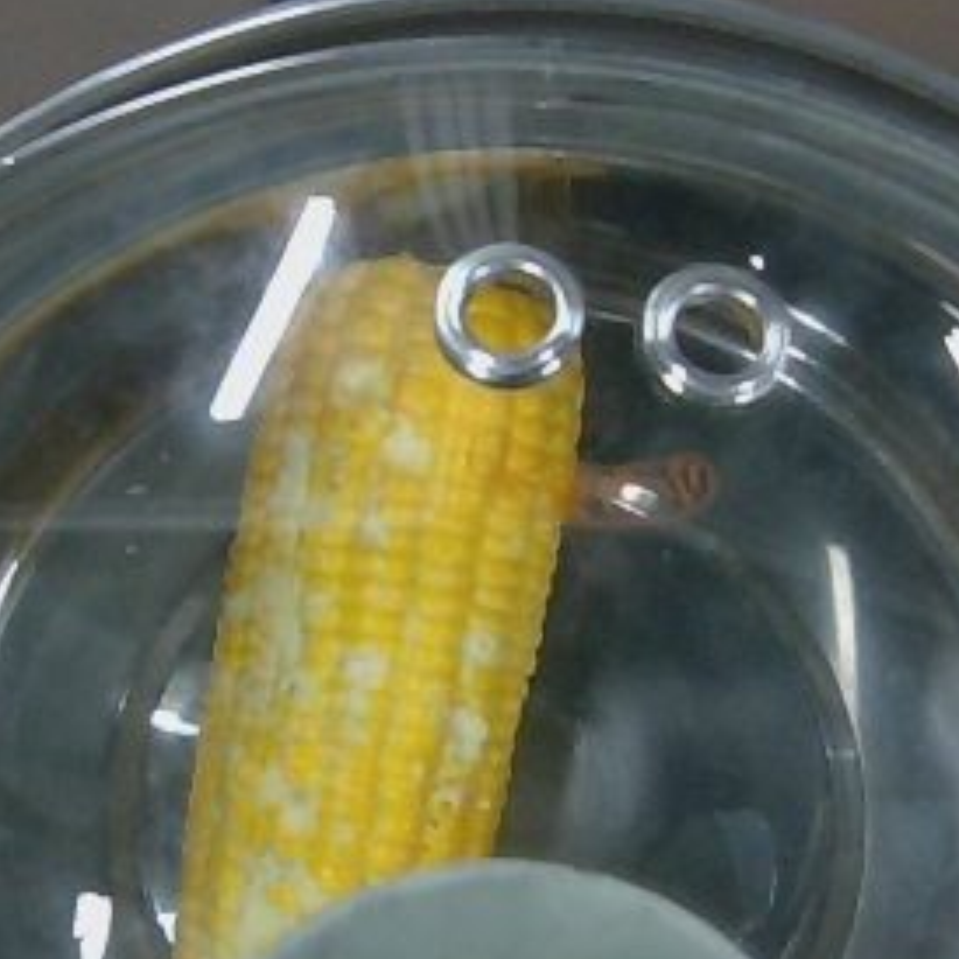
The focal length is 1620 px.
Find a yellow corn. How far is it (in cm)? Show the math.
Pixel: (404, 488)
Endpoints: (219, 645), (521, 707)
Apparent size = sqrt((521 - 219)^2 + (707 - 645)^2) = 308 px
Physical size ≈ 4.6 cm
Distance = focal length * physical size / apparent size = 1620 * 4.6 / 308 = 24.2 cm
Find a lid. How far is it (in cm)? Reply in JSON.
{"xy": [957, 593], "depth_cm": 25.2}
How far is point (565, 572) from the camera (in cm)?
28.0
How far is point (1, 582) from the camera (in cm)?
23.3
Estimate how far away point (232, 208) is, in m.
0.206
